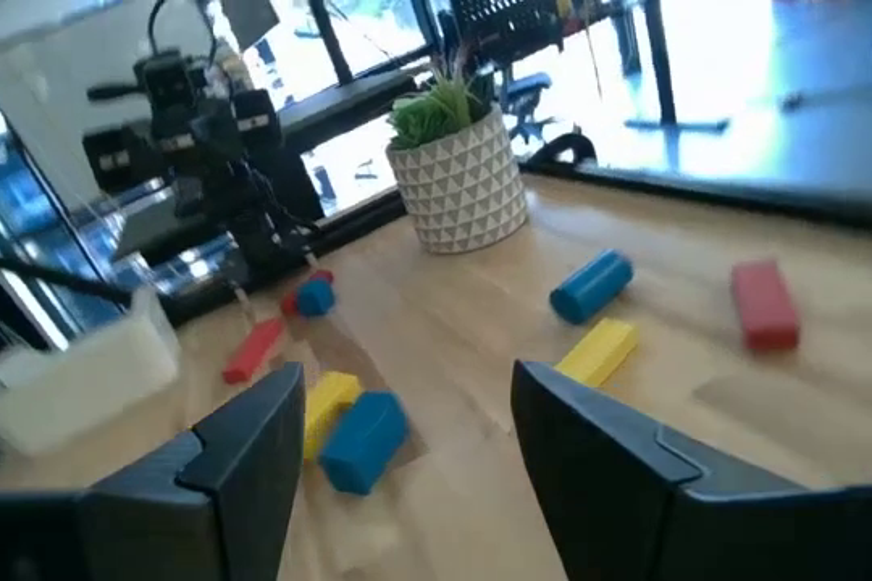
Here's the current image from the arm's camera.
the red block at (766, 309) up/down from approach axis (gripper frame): down by 6.1 cm
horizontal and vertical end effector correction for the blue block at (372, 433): left by 0.5 cm / down by 14.2 cm
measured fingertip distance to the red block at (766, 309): 30.0 cm
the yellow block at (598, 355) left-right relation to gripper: right
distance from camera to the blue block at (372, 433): 32.8 cm
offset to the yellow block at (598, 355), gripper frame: right by 13.7 cm / down by 9.7 cm / forward by 19.7 cm
